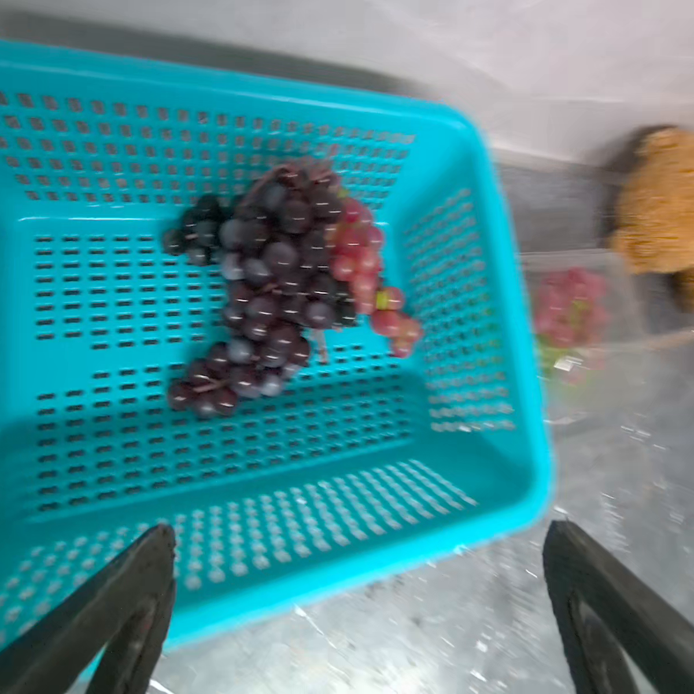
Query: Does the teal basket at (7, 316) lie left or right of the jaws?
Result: It's left for the teal basket at (7, 316).
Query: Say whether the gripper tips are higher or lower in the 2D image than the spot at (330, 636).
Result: In the 2D image, the gripper tips appear higher than the spot at (330, 636).
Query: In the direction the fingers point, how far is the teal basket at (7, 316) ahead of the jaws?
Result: Roughly 158mm.
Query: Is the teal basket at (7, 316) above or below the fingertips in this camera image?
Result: In the camera image, the teal basket at (7, 316) is above the fingertips.
